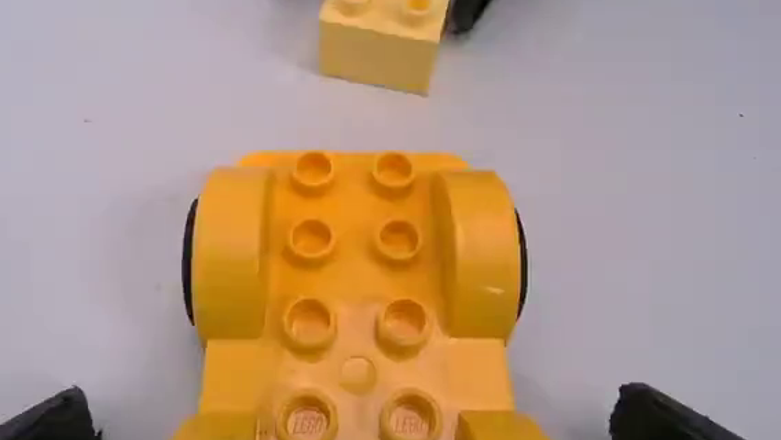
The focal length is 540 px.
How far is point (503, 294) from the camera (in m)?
0.090
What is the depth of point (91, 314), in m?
0.115
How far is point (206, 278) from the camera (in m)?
0.088
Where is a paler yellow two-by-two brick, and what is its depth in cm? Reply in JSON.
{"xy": [385, 21], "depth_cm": 14.2}
